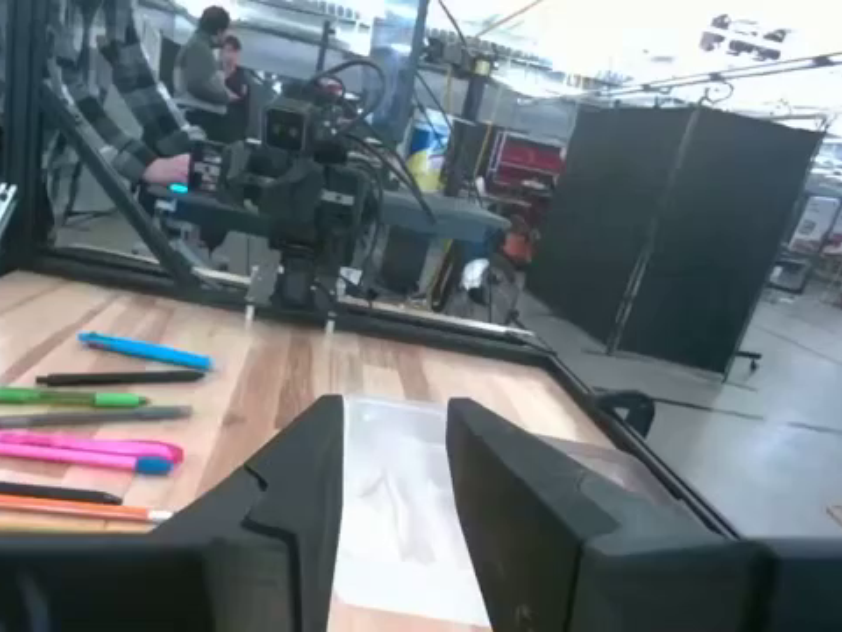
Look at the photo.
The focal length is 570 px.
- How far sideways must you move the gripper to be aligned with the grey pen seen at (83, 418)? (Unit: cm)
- 21.4 cm to the left
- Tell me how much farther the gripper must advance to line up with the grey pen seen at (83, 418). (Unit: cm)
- 28.9 cm
